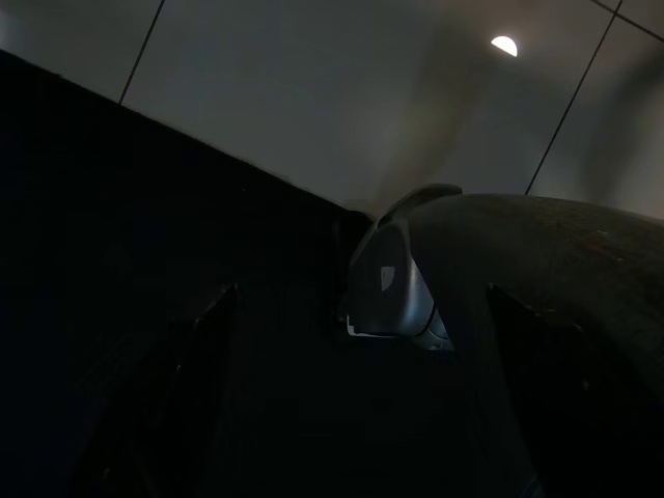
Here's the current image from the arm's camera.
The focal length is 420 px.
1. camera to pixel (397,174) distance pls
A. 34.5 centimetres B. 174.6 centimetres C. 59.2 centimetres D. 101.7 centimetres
C. 59.2 centimetres
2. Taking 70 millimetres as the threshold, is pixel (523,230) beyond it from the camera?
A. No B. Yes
B. Yes
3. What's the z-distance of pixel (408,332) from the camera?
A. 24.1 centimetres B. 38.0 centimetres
A. 24.1 centimetres
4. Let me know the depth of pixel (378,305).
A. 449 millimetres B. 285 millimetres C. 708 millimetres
B. 285 millimetres
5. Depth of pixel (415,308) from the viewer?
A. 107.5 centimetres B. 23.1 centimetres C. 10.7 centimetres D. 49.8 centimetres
B. 23.1 centimetres
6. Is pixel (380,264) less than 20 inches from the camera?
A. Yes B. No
A. Yes
